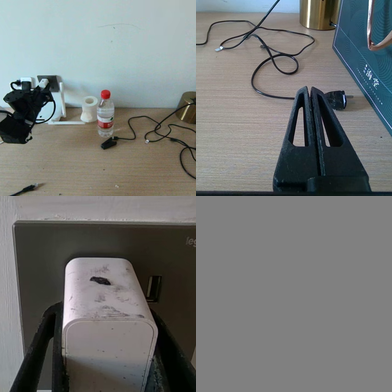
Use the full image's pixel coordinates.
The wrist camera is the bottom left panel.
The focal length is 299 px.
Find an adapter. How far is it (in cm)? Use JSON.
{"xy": [107, 340], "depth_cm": 9.4}
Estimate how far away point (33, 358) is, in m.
0.097
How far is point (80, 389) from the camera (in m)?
0.105
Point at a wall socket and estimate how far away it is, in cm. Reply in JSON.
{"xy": [120, 249], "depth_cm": 12.5}
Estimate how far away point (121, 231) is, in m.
0.122
